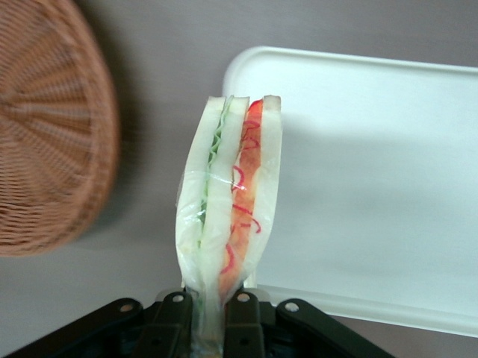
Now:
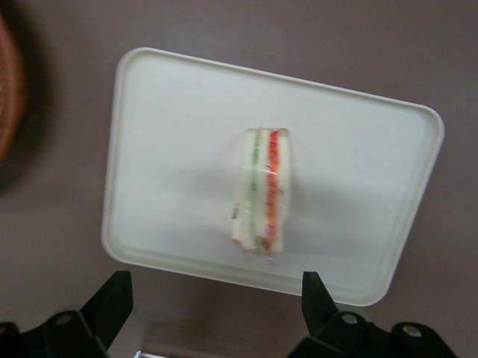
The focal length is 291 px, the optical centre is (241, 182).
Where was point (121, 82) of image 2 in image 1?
[228, 93]
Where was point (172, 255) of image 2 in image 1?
[291, 288]
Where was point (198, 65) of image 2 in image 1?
[329, 61]
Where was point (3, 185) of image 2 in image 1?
[98, 221]
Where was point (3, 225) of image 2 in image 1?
[101, 262]
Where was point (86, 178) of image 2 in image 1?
hidden
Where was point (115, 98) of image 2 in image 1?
hidden
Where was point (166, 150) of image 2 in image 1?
[285, 172]
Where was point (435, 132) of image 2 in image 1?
out of view
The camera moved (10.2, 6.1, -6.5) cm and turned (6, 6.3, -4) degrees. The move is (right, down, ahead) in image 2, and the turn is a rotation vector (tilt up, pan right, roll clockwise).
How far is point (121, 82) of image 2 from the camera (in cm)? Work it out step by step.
In image 1: (228, 93)
Lens distortion: small
Corrected for the turn = (228, 93) rotated by (-6, -6.3, 4) degrees = (202, 123)
Parallax in x = 202 − 121 = 81 px
Pixels from centre = 202 − 241 = -39 px
Depth = (focal length × move right − pixels from centre × move ahead) / parallax = (291 × 10.2 − (-39) × (-6.5)) / 81 = (2968.2 − 253.5) / 81 = 2714.7 / 81 = 33.5 cm
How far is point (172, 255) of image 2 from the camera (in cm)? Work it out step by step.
In image 1: (291, 288)
Lens distortion: small
Corrected for the turn = (291, 288) rotated by (-6, -6.3, 4) degrees = (251, 325)
Parallax in x = 251 − 172 = 79 px
Pixels from centre = 251 − 241 = 10 px
Depth = (focal length × move right − pixels from centre × move ahead) / parallax = (291 × 10.2 − 10 × (-6.5)) / 79 = (2968.2 − (-65)) / 79 = 3033.2 / 79 = 38.4 cm
